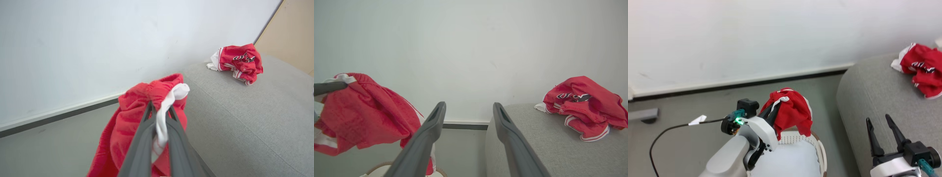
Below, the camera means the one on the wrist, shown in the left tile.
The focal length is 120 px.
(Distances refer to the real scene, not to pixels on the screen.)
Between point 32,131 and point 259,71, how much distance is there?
1.013m

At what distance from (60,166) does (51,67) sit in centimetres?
38.0

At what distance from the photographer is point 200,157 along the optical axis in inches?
18.97

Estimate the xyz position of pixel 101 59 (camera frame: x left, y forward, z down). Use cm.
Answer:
(24.4, 51.4, -15.0)

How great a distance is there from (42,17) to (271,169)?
0.770 meters

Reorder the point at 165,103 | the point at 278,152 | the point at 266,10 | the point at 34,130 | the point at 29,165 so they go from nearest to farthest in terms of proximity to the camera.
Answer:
1. the point at 165,103
2. the point at 278,152
3. the point at 29,165
4. the point at 34,130
5. the point at 266,10

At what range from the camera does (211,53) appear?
99.9cm

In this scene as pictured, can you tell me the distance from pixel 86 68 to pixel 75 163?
391 millimetres

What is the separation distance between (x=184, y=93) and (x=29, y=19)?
0.494 m

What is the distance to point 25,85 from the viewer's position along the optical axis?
16.27 inches

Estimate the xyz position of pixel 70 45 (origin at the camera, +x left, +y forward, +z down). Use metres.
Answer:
(0.311, 0.417, -0.175)

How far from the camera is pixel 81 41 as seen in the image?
429 mm

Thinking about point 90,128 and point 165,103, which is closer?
point 165,103

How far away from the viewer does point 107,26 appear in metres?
0.445

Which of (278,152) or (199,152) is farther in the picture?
(199,152)

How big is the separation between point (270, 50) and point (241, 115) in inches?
58.88

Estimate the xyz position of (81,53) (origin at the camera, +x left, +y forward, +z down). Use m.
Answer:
(0.294, 0.456, -0.156)

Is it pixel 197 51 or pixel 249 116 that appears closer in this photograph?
pixel 249 116

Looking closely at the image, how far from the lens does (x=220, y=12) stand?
0.732m

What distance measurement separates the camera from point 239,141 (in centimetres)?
35.0

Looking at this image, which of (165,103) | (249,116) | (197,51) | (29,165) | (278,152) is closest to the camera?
(165,103)

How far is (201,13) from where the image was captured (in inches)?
25.86

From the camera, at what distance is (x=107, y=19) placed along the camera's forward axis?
0.430 m
